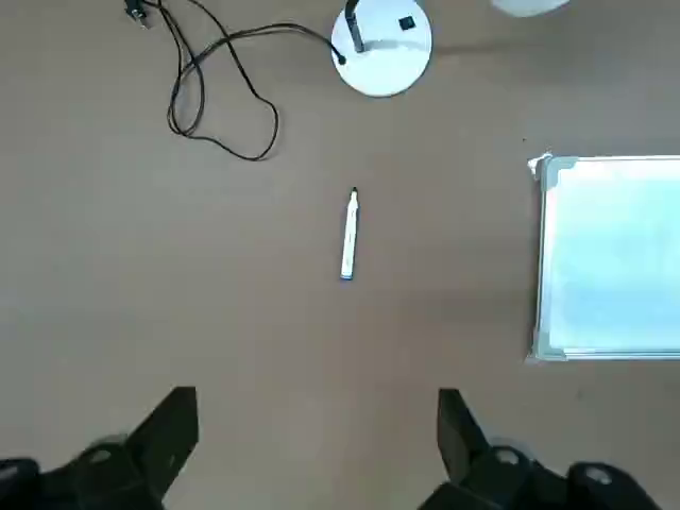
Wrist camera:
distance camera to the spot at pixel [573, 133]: 57.6 cm.
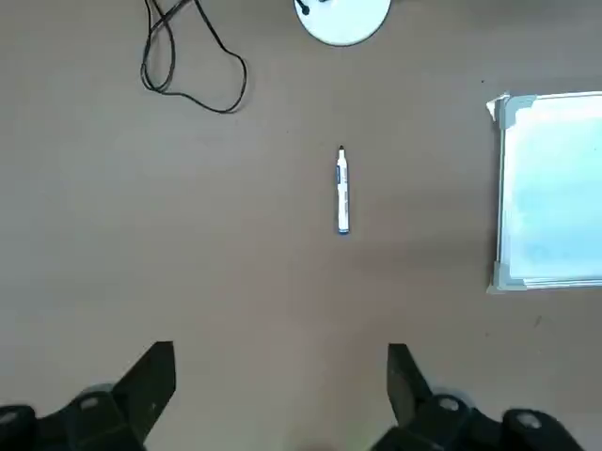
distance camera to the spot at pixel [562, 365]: 60.1 cm.
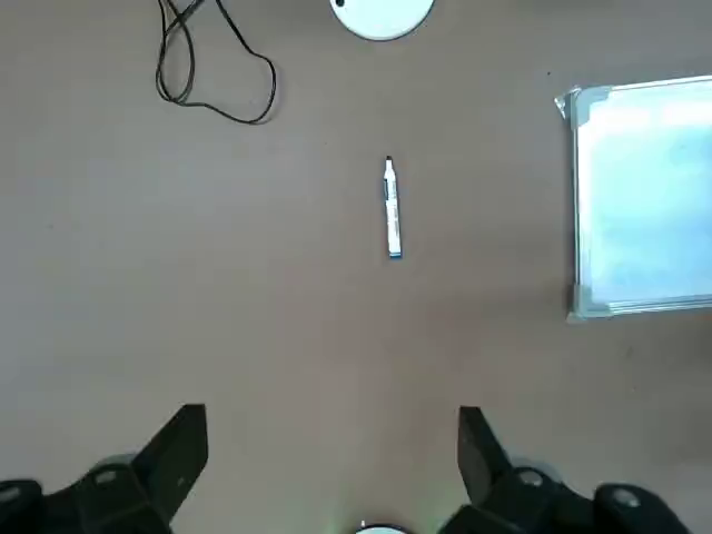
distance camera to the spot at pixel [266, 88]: 57.1 cm.
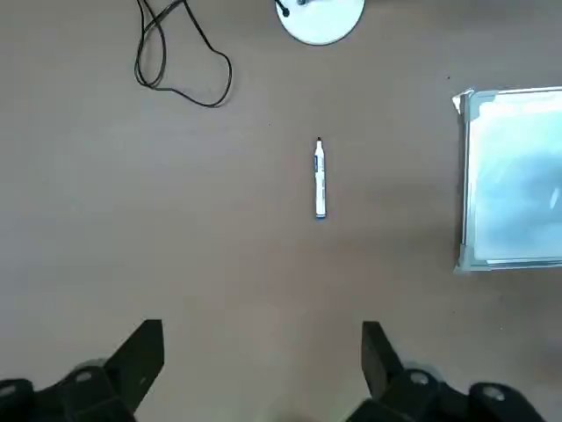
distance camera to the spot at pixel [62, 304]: 64.3 cm.
